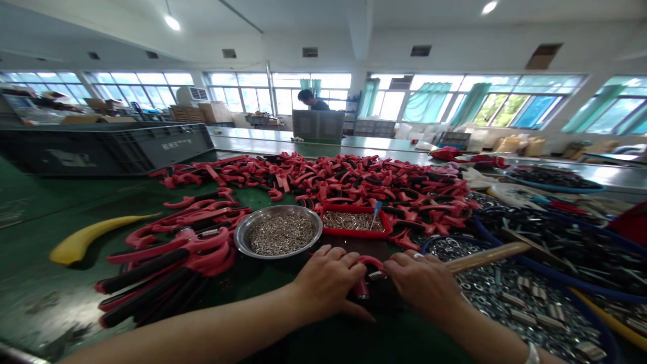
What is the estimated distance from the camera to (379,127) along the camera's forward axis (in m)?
4.826

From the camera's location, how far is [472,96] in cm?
426.1

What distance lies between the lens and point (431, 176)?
0.634 metres

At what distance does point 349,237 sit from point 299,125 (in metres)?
1.850

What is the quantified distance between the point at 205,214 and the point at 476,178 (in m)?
1.092

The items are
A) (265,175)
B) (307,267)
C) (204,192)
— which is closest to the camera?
(307,267)

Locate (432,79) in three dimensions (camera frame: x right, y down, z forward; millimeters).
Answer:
(2921, -3878, 4378)

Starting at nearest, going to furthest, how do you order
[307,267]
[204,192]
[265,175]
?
[307,267]
[204,192]
[265,175]

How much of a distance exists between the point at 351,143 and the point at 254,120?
4.005 metres

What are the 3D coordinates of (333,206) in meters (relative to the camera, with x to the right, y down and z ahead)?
(0.017, 0.089, 0.470)

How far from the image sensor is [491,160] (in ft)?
3.311

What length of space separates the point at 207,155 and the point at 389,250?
52.13 inches

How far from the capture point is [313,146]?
1533mm

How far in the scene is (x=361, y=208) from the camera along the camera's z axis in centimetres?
47.0

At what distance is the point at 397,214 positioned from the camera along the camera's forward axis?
1.540 ft

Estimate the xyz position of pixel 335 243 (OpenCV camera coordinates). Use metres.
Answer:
(0.017, 0.180, 0.360)

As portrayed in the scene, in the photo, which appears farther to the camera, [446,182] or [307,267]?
[446,182]

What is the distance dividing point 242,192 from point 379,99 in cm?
622.4

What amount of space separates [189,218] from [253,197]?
19.1cm

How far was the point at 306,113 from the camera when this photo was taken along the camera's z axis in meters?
1.784

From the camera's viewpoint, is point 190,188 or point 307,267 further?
point 190,188

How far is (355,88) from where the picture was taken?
4615 millimetres
